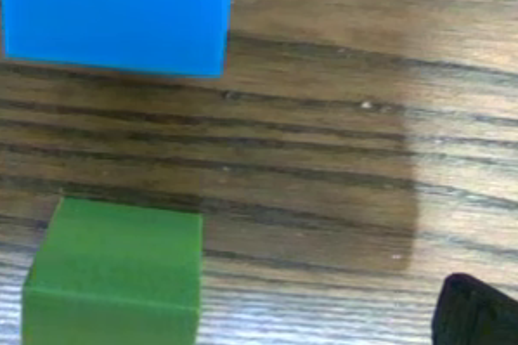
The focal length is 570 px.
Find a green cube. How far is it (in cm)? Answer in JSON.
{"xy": [111, 295], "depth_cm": 8.1}
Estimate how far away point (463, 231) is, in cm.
10.4
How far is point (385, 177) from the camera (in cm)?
10.0
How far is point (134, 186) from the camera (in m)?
0.103
